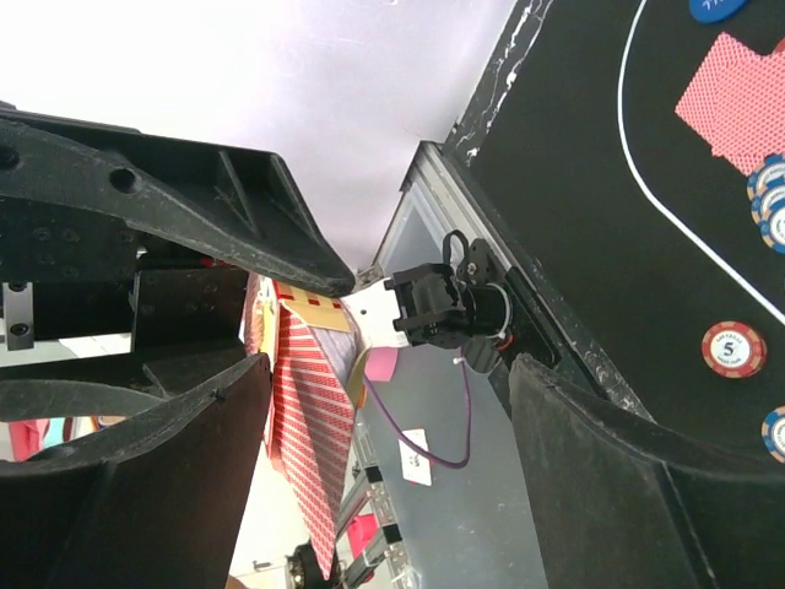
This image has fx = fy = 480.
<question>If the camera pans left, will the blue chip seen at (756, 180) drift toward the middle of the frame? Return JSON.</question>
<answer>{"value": "no"}</answer>
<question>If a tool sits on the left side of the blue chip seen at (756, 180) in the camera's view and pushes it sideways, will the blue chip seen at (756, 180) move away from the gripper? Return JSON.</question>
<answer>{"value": "yes"}</answer>
